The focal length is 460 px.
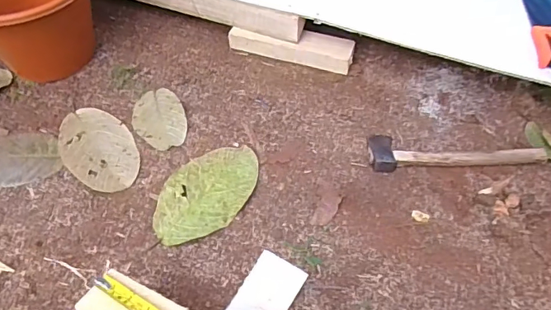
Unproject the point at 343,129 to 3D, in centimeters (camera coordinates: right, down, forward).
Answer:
(11.2, -4.1, 75.7)

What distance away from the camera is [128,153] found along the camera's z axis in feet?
2.363

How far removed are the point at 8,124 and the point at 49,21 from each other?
7.44 inches

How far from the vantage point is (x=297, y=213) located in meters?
0.659

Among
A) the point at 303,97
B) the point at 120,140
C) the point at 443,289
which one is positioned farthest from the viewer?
the point at 303,97

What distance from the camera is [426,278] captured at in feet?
1.946

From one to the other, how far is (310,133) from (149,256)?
1.031 feet

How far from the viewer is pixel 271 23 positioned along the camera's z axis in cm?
82.8

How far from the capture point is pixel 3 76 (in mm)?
845

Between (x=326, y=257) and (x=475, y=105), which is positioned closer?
(x=326, y=257)

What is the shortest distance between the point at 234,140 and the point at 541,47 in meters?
0.501

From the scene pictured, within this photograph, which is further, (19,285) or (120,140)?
(120,140)

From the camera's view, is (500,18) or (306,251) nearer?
(306,251)

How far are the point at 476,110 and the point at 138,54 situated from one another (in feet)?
2.048

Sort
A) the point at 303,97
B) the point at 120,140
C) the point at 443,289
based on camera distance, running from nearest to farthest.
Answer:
the point at 443,289, the point at 120,140, the point at 303,97

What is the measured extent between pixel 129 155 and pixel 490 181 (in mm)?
558

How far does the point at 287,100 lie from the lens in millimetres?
802

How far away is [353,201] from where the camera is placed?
26.35 inches

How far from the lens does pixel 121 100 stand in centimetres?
80.4

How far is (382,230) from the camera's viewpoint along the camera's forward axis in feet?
2.101

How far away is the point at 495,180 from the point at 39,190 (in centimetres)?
68.6

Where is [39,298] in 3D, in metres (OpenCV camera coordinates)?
(-0.298, 0.182, 0.581)

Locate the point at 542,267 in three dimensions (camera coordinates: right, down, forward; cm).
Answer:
(34.6, 14.6, 59.7)
